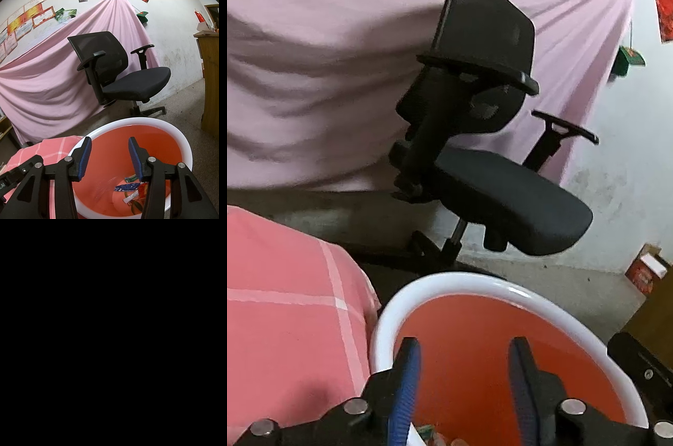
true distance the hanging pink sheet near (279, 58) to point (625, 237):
206 centimeters.
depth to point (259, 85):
69 centimeters.
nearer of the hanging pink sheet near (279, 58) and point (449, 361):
Point (449, 361).
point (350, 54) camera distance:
75 centimeters.
